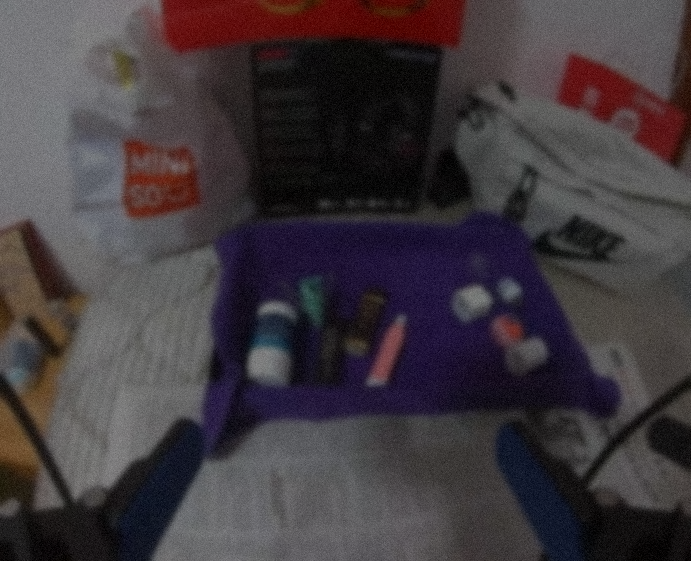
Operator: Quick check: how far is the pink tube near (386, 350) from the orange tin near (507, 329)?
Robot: 121 millimetres
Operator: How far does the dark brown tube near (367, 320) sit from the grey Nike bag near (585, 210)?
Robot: 296 millimetres
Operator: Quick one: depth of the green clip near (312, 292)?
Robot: 309 millimetres
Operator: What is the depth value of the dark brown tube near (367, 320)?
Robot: 324 millimetres
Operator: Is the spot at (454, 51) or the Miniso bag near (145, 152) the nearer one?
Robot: the Miniso bag near (145, 152)
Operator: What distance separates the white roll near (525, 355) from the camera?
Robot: 277 millimetres
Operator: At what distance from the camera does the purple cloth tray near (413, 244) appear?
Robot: 399 millimetres
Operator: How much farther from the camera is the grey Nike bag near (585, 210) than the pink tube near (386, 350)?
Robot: 47 millimetres
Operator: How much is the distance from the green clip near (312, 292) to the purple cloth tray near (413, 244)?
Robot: 150 millimetres
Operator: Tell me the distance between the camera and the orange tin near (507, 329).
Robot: 308 millimetres
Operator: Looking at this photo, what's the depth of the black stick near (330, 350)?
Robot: 297 millimetres
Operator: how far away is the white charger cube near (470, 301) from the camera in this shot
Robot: 324 millimetres
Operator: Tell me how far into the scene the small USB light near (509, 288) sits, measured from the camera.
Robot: 347 millimetres
